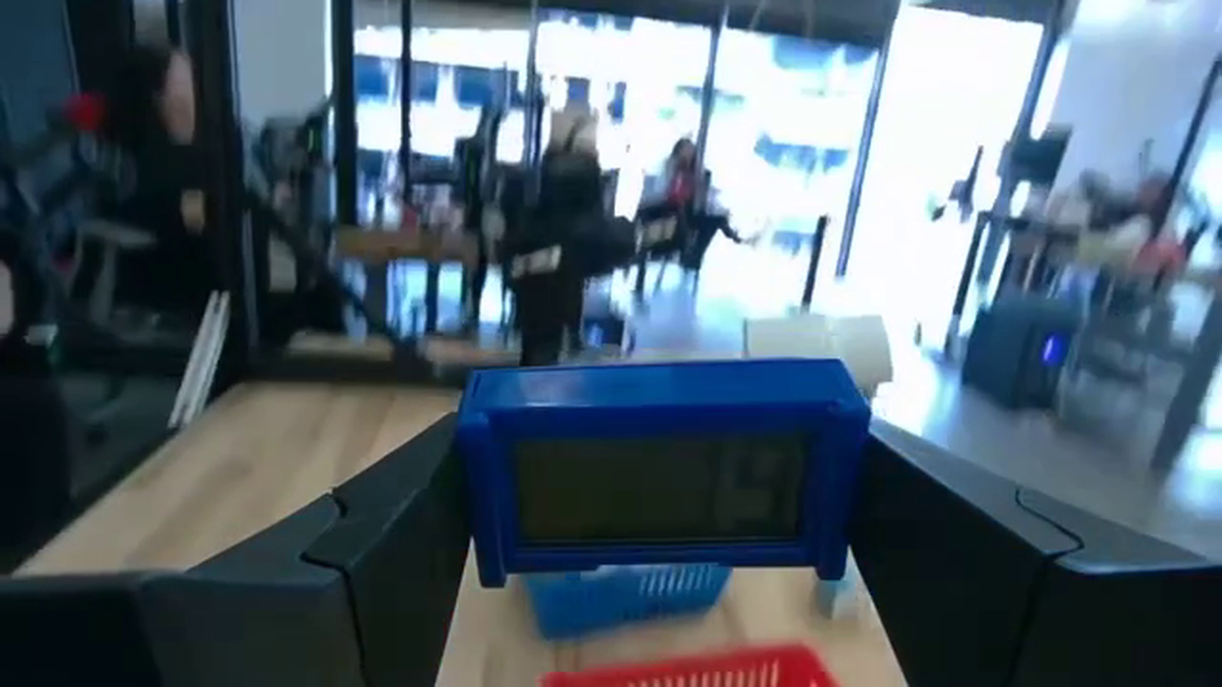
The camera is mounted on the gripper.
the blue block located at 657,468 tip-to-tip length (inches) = 2.3
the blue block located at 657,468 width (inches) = 1.3
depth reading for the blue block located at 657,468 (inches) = 3.7
